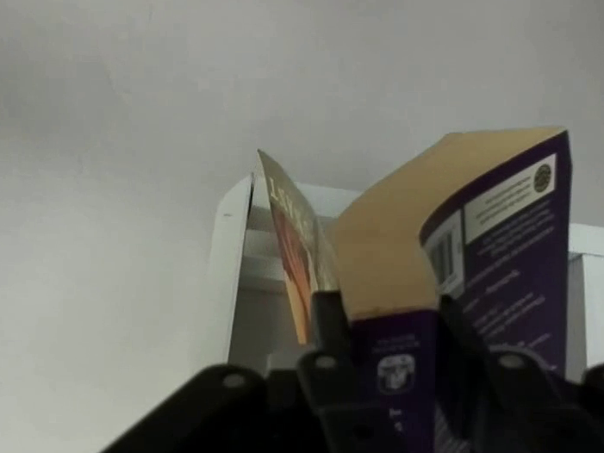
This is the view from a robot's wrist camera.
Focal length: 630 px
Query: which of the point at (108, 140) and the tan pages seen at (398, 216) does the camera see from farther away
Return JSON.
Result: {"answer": "point at (108, 140)"}
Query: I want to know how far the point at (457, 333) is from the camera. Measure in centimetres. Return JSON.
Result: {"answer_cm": 14.3}
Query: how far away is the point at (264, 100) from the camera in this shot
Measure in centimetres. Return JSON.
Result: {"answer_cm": 58.5}
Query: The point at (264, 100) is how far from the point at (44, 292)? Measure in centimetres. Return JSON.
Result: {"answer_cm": 25.7}
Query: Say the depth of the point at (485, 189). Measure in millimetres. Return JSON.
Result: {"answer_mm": 189}
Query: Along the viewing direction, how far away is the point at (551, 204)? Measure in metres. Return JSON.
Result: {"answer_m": 0.206}
